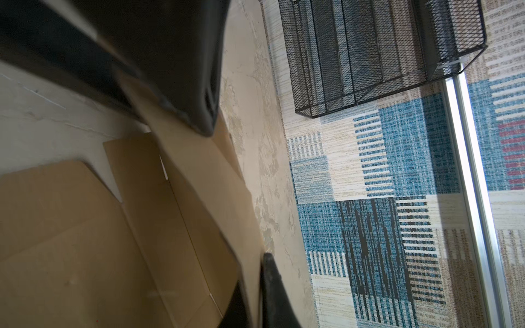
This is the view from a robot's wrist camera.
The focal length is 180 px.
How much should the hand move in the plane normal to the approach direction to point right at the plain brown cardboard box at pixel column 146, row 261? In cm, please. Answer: 11.3cm to the left / 7.5cm down
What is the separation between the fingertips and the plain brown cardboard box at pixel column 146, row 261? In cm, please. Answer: 14.8cm
